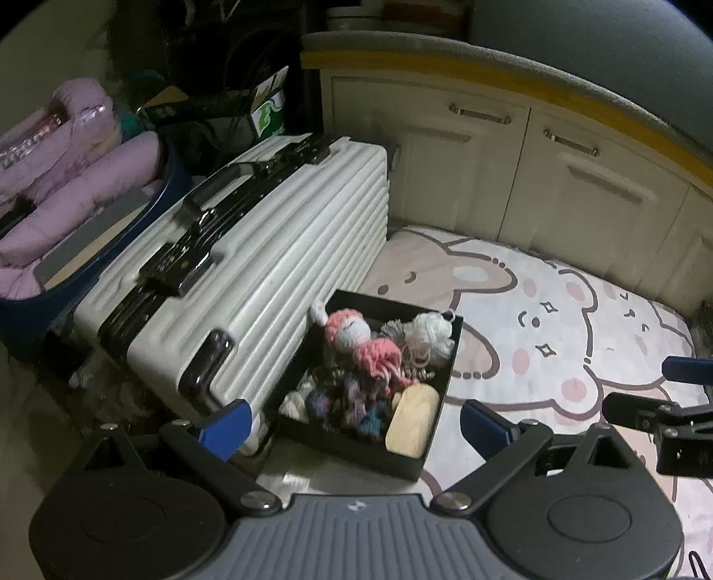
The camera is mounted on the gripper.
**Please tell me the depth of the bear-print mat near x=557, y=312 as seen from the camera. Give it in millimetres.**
500 millimetres

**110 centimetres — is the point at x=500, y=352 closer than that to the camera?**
yes

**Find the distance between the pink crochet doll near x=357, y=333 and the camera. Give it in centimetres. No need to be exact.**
39 centimetres

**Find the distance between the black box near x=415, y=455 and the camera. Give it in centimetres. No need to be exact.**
31 centimetres

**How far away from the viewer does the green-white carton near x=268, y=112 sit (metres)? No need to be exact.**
0.50 metres

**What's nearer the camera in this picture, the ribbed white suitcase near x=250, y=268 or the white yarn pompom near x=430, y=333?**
the ribbed white suitcase

